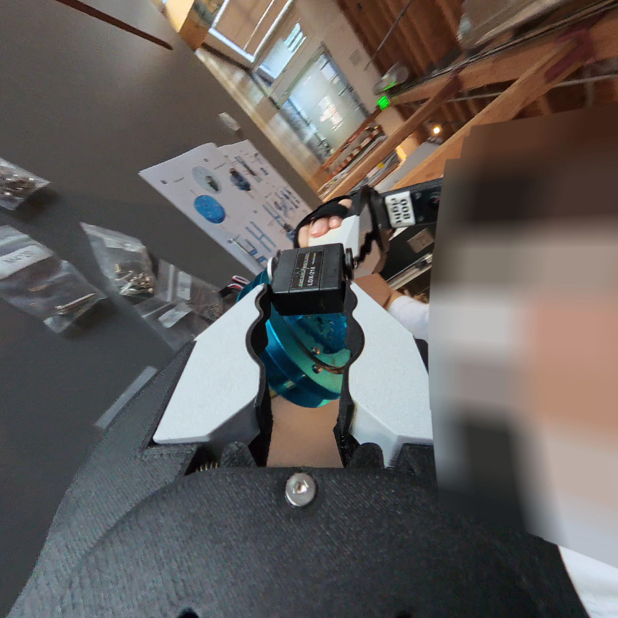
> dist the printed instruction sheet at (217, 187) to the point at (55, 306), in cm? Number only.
26.2
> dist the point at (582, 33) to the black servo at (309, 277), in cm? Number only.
316.9
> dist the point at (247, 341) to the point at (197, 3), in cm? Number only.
710.4
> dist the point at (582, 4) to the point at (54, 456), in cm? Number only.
391.9
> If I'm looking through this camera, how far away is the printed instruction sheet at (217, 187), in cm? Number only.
35.0
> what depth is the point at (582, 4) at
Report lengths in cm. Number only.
206.9
